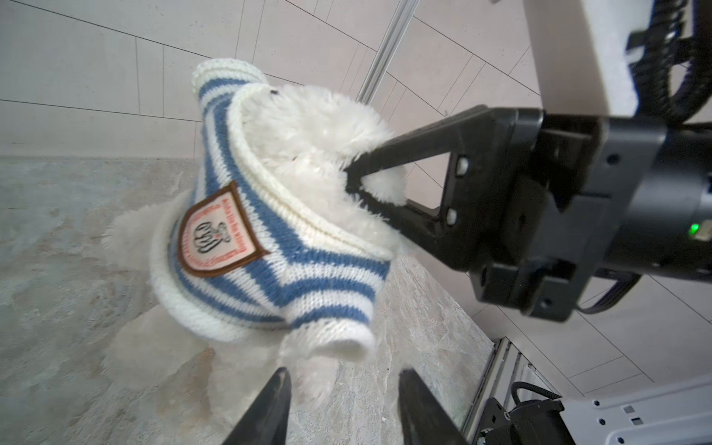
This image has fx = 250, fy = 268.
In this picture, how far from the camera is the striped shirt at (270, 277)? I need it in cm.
10.9 cm, roughly.

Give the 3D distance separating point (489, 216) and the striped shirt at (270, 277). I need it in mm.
Close to 99 mm.

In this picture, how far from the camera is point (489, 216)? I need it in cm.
The camera is 10.9 cm from point (489, 216).

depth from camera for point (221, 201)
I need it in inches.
About 4.4 in.

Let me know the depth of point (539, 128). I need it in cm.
The camera is 9.4 cm from point (539, 128).

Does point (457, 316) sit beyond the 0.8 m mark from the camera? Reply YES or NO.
NO.

